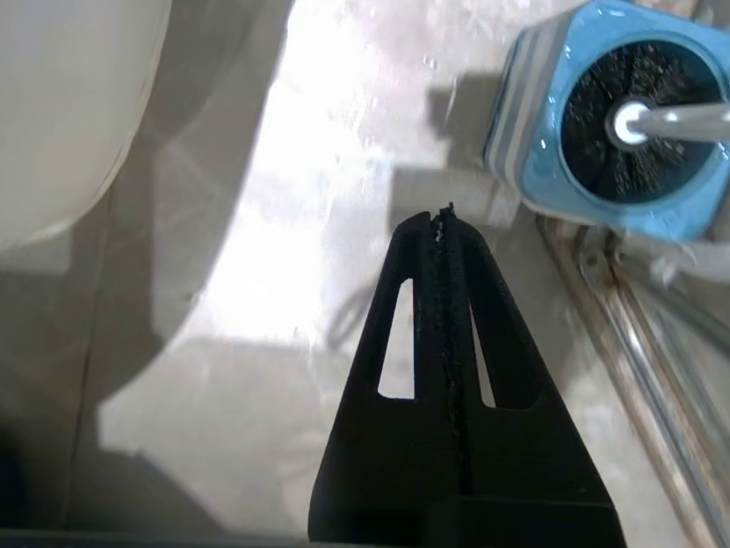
### Which one is deeper in the image, the spot at pixel (228, 434) or the spot at pixel (141, 219)?
The spot at pixel (228, 434).

### Let me know the depth of the spot at pixel (668, 104).
252 millimeters.

### Judge whether the spot at pixel (257, 287) lies more than 190 millimeters away from the camera. Reply YES or NO.
YES.

### Out of the spot at pixel (625, 171) and the spot at pixel (190, 368), which is closer in?
The spot at pixel (625, 171).

